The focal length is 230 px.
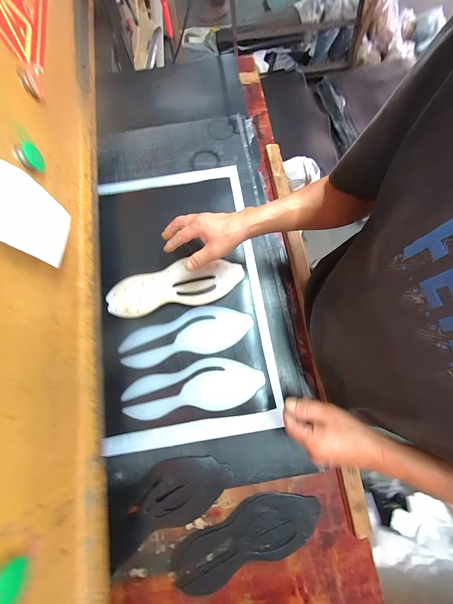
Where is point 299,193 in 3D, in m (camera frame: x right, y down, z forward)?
(0.120, -0.179, 0.379)

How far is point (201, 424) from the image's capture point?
435 mm

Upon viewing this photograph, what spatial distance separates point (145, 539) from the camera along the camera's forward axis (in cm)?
41.7

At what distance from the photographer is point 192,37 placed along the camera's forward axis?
1.838m

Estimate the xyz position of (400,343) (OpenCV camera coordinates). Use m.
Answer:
(0.174, 0.042, 0.231)

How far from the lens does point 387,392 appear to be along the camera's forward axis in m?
0.260

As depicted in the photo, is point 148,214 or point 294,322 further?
point 148,214

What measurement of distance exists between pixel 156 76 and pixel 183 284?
2.257 ft

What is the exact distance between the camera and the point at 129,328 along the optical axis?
0.492 metres

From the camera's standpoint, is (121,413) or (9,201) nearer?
(9,201)

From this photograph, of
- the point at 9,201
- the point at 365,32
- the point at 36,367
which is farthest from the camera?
the point at 365,32

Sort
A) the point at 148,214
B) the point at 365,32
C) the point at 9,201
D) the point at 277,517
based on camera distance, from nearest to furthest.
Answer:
the point at 9,201
the point at 277,517
the point at 148,214
the point at 365,32

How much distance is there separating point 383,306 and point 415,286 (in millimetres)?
45

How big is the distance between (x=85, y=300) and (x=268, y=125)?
0.658m

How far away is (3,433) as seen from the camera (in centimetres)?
25.8

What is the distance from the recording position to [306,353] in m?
0.497

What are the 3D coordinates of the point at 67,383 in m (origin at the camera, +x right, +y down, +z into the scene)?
(-0.247, 0.127, 0.358)

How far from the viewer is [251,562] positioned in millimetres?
409

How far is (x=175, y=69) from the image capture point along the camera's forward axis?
709 millimetres

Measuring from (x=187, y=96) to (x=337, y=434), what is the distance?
0.908m

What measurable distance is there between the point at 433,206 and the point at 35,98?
0.594 m

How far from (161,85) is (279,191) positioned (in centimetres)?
50.7

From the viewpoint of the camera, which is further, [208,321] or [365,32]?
[365,32]
